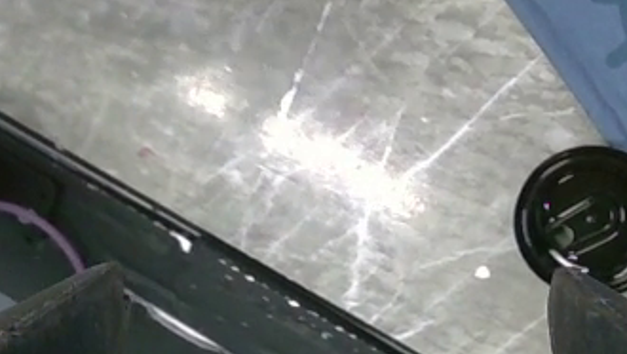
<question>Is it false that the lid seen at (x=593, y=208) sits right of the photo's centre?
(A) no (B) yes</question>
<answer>(A)</answer>
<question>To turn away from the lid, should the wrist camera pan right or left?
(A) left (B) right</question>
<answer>(A)</answer>
